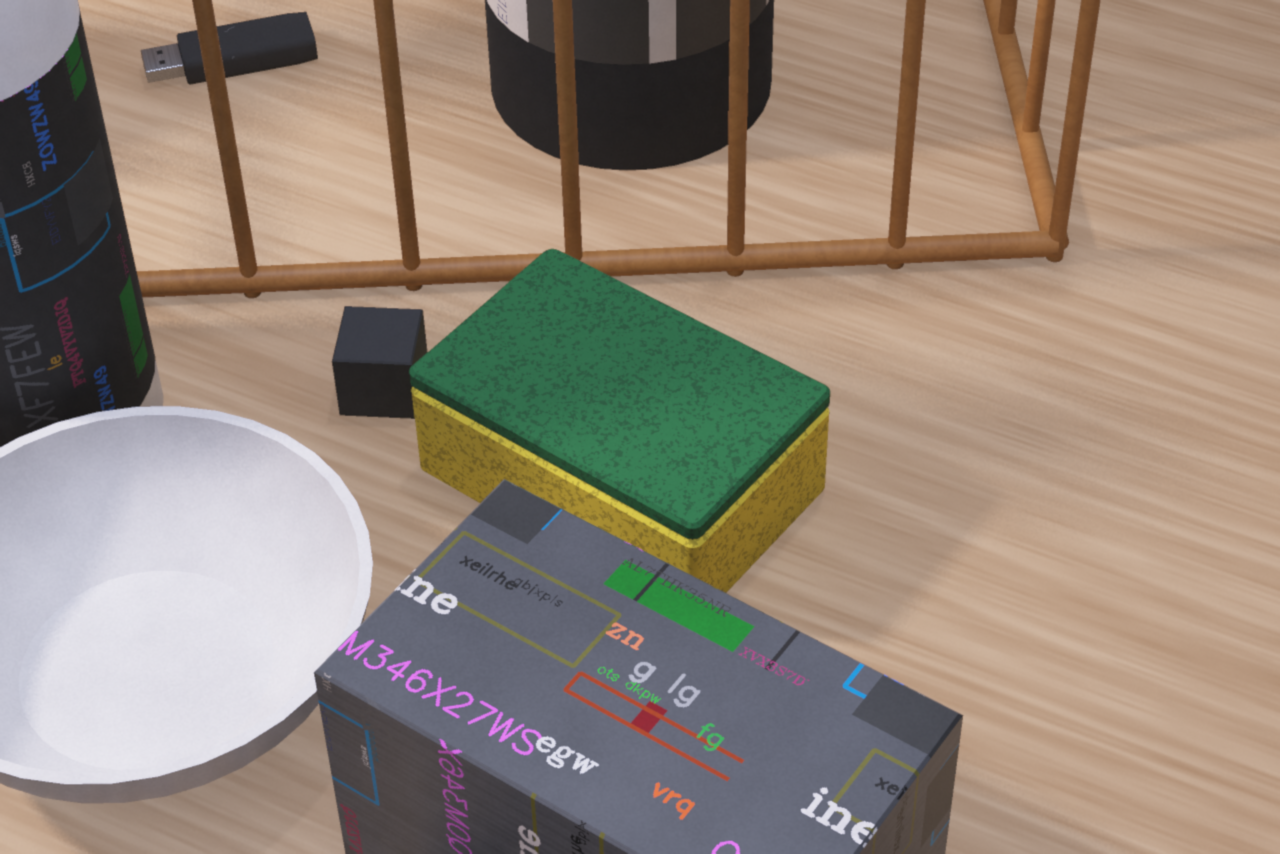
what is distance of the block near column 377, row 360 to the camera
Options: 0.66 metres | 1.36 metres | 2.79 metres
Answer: 0.66 metres
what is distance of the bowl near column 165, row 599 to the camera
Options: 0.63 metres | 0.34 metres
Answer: 0.63 metres
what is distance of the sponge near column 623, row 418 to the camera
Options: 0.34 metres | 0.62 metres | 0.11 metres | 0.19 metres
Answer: 0.62 metres
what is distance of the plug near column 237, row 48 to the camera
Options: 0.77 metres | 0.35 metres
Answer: 0.77 metres
